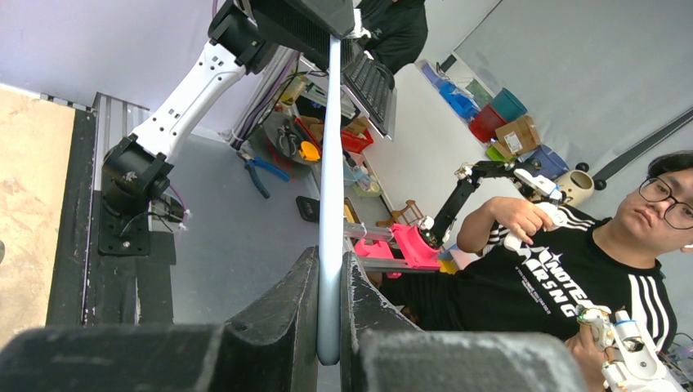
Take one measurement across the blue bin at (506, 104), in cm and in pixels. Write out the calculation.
Actual size ≈ 22.7 cm
Edge pixels: (497, 95), (519, 117)
Size in the image = sqrt((519 - 497)^2 + (117 - 95)^2) = 31 px
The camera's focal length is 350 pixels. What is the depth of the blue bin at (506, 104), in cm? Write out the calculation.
Depth = focal length * actual size / size in the image = 350 * 22.7 / 31 = 256.3 cm
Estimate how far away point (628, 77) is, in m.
2.18
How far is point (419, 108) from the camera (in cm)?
294.4
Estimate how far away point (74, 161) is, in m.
0.61
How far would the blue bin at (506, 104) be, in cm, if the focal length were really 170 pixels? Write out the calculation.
Depth = focal length * actual size / size in the image = 170 * 22.7 / 31 = 124.5 cm
